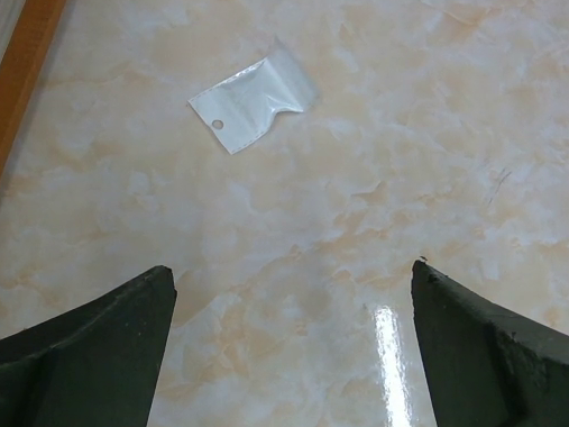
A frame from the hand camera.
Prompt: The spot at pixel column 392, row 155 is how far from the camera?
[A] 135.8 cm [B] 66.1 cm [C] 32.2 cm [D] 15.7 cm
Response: C

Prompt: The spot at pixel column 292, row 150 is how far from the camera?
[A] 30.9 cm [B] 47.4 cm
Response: A

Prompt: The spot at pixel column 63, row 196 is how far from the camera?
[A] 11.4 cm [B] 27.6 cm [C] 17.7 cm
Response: B

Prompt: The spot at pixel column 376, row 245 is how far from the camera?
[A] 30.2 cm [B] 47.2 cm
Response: A

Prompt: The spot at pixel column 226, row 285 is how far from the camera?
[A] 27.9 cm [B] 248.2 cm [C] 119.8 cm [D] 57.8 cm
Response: A

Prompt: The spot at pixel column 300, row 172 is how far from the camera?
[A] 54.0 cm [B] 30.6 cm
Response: B

